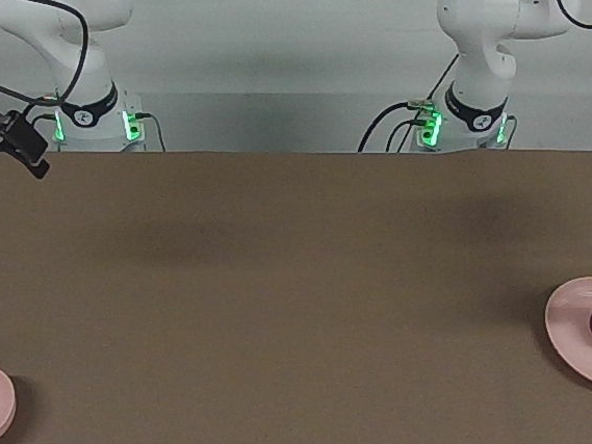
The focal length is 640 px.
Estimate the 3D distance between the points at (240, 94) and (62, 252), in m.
1.017
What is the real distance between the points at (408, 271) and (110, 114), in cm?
70.2
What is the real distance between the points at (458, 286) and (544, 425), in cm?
25.7
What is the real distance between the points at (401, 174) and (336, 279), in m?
0.281
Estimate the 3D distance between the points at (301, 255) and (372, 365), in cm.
23.6
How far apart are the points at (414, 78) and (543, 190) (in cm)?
82.2
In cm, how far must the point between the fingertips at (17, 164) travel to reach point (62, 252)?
33.4
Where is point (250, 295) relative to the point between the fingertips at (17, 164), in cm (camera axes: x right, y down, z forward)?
27.6, 17.1, 26.9
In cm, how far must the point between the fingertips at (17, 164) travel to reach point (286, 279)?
46.8
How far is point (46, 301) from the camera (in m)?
1.035
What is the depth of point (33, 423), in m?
0.909
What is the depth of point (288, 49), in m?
1.805
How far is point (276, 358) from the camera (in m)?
0.977
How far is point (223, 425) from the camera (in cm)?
91.3
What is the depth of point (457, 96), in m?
1.309
